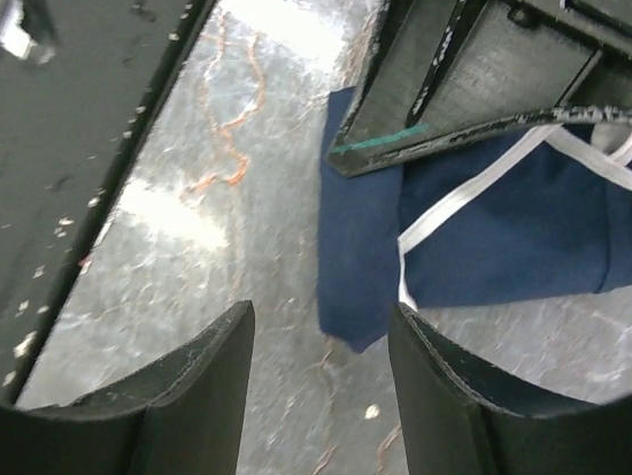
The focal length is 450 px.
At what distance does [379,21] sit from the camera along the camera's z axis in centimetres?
14.4

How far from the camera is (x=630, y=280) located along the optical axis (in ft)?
0.664

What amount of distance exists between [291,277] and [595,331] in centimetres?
15.6

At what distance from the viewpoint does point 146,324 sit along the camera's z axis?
8.01 inches

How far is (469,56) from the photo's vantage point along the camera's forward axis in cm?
13.7

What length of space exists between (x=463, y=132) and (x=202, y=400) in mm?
109

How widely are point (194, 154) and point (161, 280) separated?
5.7cm

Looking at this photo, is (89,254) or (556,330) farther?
(556,330)

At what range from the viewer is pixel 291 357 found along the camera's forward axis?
21.1 cm

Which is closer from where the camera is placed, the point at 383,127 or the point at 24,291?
the point at 383,127

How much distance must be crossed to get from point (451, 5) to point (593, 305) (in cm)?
16.5

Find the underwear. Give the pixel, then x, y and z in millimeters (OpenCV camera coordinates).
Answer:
(514,227), at (88, -5, 198)

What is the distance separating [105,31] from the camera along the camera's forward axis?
0.184 metres

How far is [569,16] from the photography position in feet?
0.357

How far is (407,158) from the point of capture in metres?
0.159

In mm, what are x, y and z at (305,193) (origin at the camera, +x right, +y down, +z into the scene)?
(-5, -19, 200)

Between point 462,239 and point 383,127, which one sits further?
point 462,239

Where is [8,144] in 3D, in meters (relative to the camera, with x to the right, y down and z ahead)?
(-0.126, -0.038, 0.187)
